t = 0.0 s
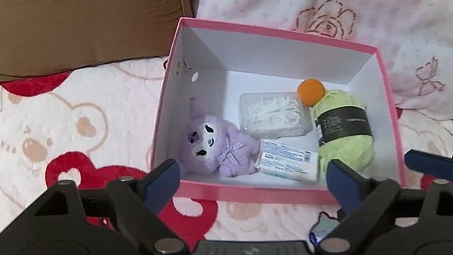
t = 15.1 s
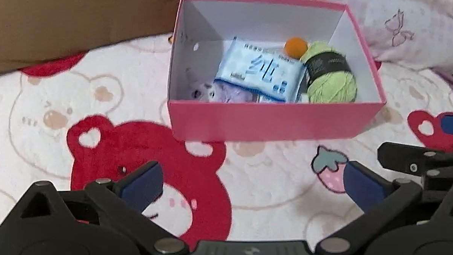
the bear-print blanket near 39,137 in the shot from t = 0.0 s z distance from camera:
0.33 m
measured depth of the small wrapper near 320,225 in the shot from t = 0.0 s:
0.34 m
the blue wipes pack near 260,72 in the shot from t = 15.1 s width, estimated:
0.07 m
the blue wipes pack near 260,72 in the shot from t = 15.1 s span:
0.13 m
